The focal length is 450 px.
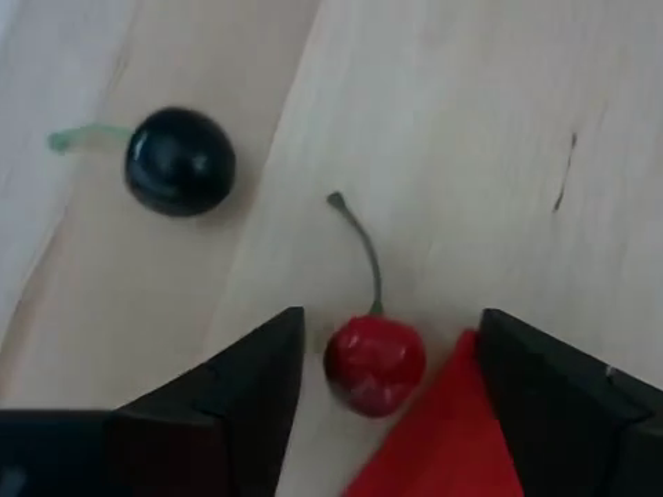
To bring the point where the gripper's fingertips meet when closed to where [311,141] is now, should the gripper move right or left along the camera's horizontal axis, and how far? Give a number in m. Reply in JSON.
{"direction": "left", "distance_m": 0.019}

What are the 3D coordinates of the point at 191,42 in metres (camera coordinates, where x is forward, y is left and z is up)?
(0.114, 0.035, 0.052)

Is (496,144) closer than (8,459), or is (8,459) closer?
(8,459)

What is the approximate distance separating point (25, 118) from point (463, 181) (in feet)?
0.36

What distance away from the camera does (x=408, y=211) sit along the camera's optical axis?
107 mm

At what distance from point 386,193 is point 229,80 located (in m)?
0.05

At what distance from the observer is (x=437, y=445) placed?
0.328ft

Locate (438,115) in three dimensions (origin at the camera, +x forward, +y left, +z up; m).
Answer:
(0.109, -0.026, 0.033)

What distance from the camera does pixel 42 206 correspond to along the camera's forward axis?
11.4 cm

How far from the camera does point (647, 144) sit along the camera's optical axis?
10.4 centimetres

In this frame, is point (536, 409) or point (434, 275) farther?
point (434, 275)

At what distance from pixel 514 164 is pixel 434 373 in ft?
0.17

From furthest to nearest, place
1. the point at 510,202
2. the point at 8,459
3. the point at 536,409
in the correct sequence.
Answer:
the point at 510,202 > the point at 536,409 > the point at 8,459

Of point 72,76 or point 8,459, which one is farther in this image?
point 72,76

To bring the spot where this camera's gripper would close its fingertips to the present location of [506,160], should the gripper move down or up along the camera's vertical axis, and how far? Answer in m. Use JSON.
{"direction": "up", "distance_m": 0.041}

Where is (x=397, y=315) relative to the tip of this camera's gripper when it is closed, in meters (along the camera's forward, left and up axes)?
(-0.003, -0.001, 0.004)

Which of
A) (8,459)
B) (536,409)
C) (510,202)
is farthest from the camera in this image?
(510,202)

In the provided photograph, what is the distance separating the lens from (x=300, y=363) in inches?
4.01

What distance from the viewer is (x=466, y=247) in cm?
10.6

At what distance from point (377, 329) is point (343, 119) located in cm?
5.2

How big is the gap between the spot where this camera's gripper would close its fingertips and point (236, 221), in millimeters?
46

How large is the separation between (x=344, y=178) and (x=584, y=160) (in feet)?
0.19

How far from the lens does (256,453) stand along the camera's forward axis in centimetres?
7.2

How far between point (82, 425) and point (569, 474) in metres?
0.07

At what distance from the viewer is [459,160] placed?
0.352 feet

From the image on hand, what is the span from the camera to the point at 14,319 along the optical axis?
11.2 centimetres

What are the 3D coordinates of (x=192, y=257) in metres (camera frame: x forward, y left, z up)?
(0.110, 0.034, -0.002)
